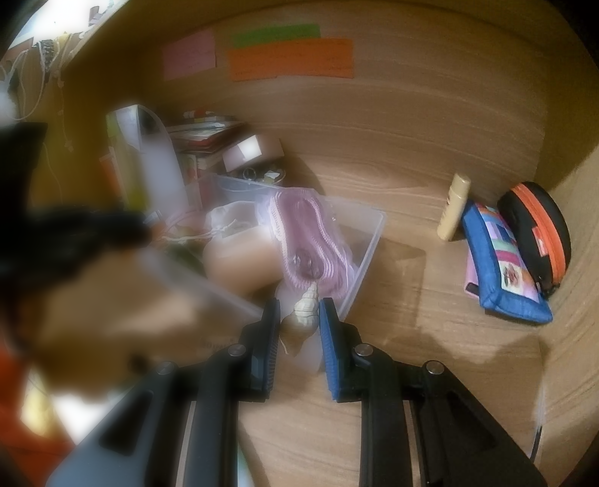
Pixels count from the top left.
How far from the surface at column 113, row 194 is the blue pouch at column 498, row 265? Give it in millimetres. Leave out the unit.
665

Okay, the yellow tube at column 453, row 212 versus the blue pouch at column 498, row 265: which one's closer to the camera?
blue pouch

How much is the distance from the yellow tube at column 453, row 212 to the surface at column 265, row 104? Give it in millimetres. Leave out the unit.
332

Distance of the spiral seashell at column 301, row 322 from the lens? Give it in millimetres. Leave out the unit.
111

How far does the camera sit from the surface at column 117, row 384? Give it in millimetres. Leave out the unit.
148

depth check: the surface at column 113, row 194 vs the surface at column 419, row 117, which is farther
surface at column 113, row 194

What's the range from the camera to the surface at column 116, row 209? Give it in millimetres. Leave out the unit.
408

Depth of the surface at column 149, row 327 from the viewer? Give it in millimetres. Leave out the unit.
206

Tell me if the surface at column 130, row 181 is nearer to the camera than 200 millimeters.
No

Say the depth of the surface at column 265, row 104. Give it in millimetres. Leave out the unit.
336

